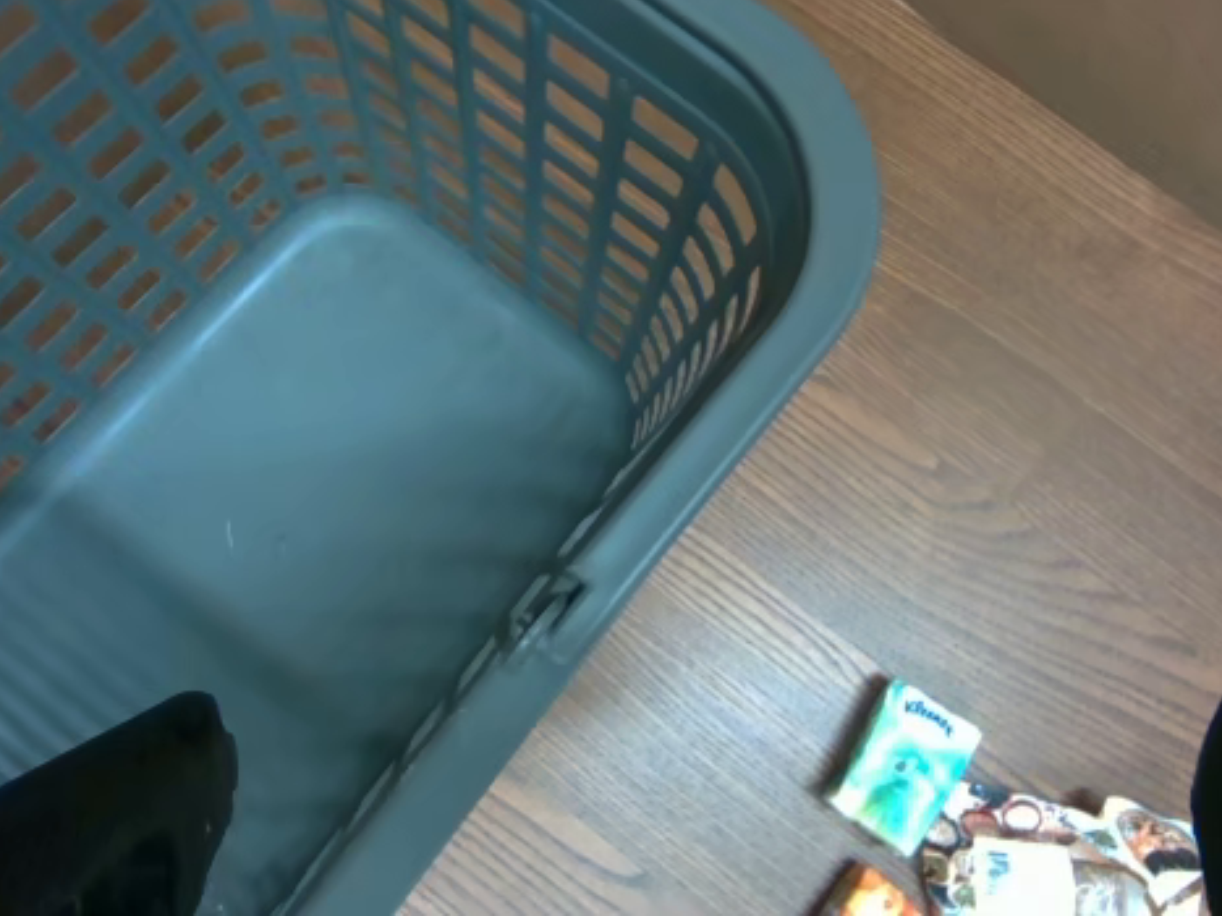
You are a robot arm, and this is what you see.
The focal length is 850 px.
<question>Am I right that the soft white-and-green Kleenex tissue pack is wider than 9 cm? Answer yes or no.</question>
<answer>no</answer>
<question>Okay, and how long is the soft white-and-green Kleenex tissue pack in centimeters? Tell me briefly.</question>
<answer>The actual length of the soft white-and-green Kleenex tissue pack is close to 7.4 cm.</answer>
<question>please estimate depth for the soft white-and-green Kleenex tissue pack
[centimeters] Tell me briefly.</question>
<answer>The soft white-and-green Kleenex tissue pack is at a depth of 44.7 cm.</answer>
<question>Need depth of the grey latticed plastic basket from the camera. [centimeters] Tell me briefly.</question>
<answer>The camera is separated from the grey latticed plastic basket by 46.7 cm.</answer>
